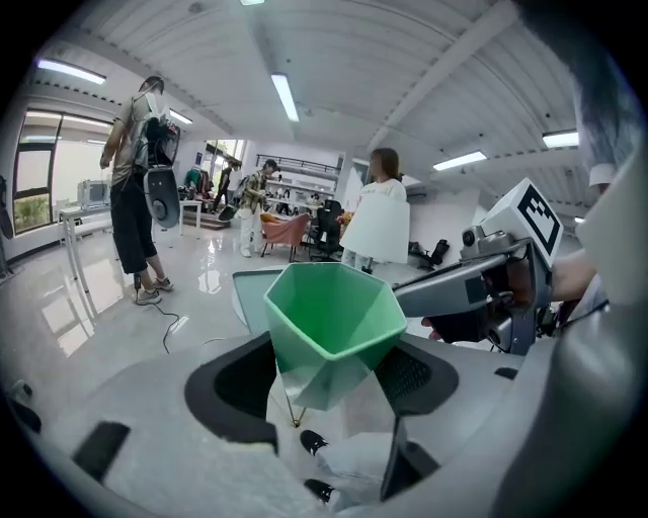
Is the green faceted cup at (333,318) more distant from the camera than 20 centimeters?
no

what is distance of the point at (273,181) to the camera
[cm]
333.3 centimeters or so.

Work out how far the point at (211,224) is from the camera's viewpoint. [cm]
Approximately 349.0 centimeters.

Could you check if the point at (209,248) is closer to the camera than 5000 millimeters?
yes

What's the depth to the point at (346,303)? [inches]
Close to 3.8 inches.

